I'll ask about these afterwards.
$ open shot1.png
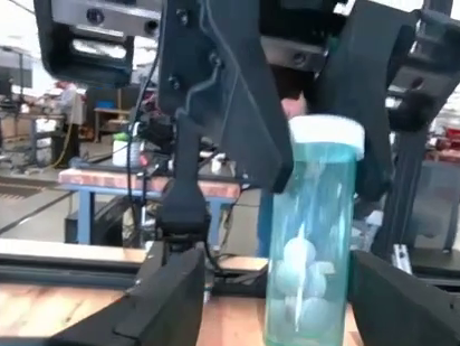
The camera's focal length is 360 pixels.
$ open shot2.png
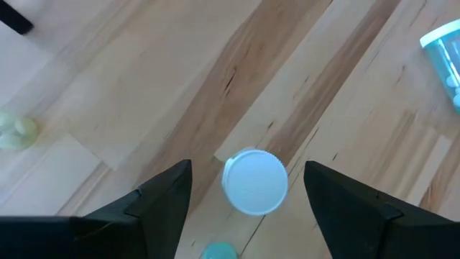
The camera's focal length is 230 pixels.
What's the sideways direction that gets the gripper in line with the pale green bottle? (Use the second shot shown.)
left
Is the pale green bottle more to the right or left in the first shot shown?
right
